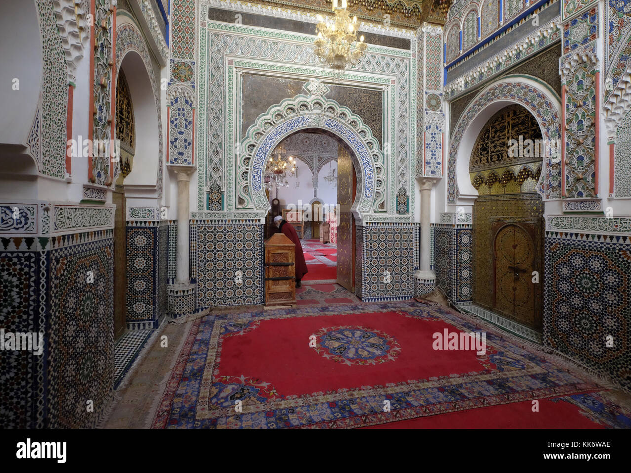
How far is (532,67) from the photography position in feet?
9.71

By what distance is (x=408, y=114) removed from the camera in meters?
4.33

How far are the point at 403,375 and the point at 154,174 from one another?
9.47 feet

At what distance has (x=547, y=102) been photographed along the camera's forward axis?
2783 mm

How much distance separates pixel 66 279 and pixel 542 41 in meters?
3.99

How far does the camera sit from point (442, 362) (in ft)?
8.05

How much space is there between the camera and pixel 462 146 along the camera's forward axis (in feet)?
13.0

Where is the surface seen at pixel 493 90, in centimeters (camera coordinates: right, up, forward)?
(194, 159, 341)

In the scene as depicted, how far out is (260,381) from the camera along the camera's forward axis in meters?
2.13

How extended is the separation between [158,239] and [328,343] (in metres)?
2.00

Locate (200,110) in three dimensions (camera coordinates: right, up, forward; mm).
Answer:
(-1351, 1474, 3635)

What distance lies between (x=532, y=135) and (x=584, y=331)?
1925 mm

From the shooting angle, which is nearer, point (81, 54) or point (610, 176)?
point (81, 54)

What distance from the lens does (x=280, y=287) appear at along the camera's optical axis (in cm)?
394

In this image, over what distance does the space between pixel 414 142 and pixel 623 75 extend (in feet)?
7.52

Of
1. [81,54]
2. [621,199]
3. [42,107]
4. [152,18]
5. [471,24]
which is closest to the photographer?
[42,107]

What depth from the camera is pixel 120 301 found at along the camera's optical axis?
2.91 m

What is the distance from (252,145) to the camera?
383 cm

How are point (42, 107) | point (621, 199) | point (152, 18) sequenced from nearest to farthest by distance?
point (42, 107) → point (621, 199) → point (152, 18)

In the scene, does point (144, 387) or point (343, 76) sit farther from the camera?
point (343, 76)

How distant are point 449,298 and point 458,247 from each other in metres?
0.68
